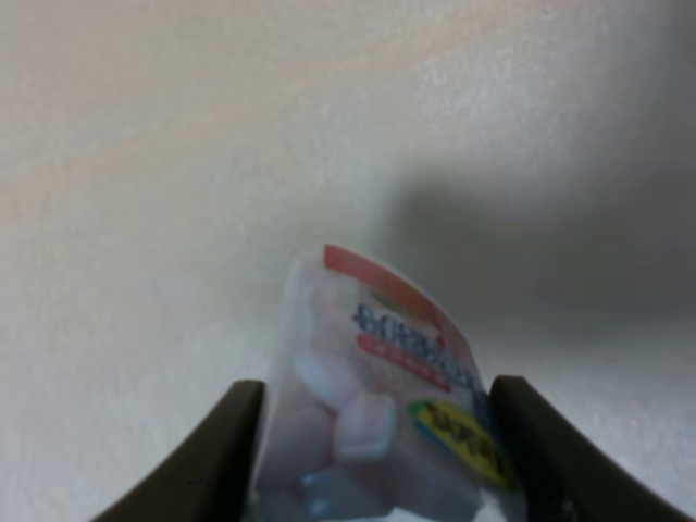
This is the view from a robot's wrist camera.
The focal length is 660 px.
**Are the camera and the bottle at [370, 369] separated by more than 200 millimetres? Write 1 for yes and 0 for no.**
0

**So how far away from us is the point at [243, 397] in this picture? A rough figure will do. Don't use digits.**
one hundred eleven millimetres

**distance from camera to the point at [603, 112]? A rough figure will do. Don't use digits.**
one hundred seventy-six millimetres

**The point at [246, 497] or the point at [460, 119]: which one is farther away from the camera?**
the point at [460, 119]

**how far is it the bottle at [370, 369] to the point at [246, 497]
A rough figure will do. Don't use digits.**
thirty millimetres

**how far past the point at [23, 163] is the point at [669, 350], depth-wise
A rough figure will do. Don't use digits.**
thirty millimetres

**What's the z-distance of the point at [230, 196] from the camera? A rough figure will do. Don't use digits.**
one hundred eighty-one millimetres

